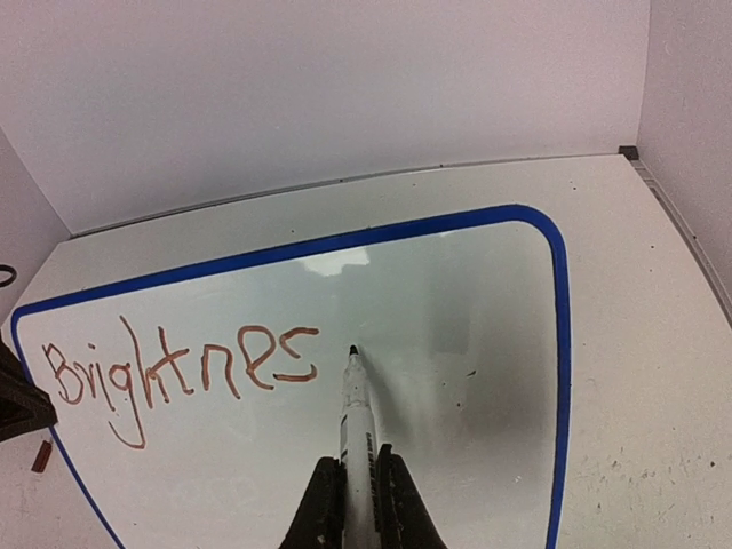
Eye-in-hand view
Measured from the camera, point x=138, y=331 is 6.3 in away.
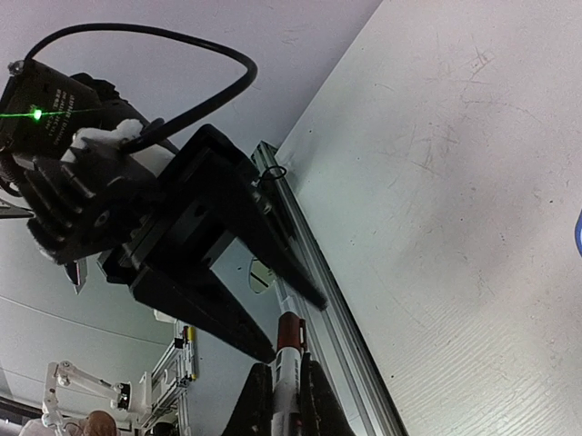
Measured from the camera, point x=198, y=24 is 20.4 in away.
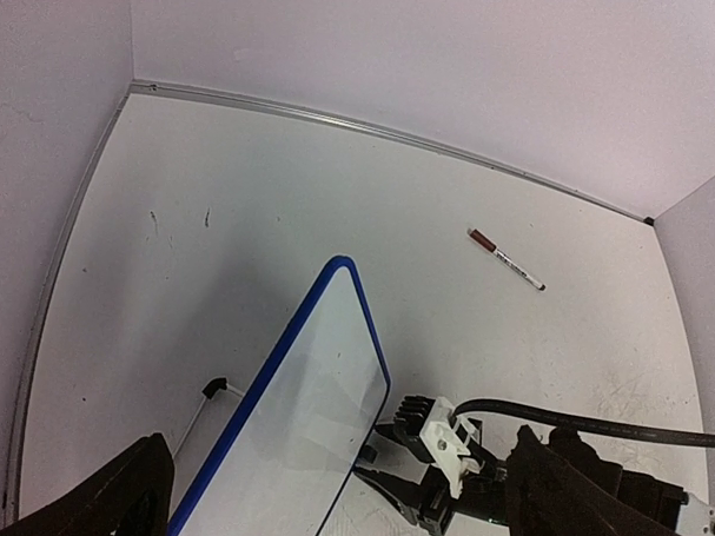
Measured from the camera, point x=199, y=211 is 16.9 in away.
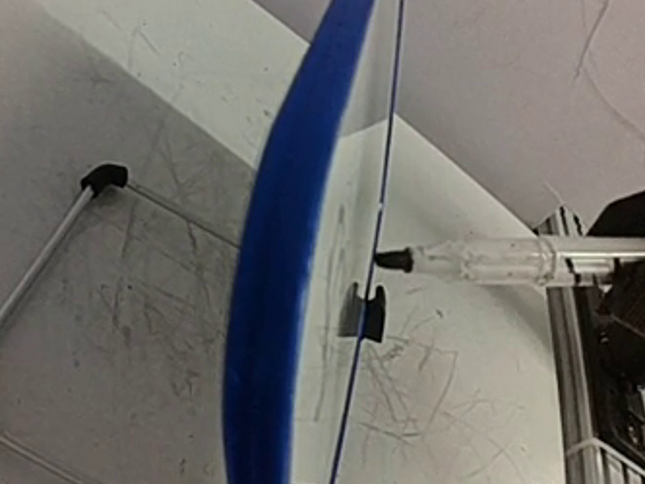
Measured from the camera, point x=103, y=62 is 14.6 in away.
